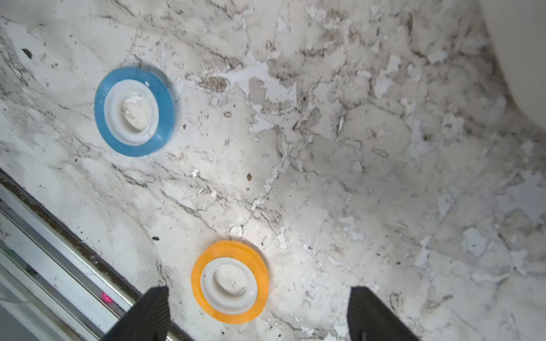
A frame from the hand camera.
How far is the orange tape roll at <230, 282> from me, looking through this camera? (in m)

0.180m

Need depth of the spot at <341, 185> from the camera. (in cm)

15.9cm

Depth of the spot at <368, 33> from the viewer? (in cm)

14.1cm

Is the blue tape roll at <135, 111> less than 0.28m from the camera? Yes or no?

yes

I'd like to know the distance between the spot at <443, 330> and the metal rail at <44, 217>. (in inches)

11.5in

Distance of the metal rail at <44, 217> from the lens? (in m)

0.187m

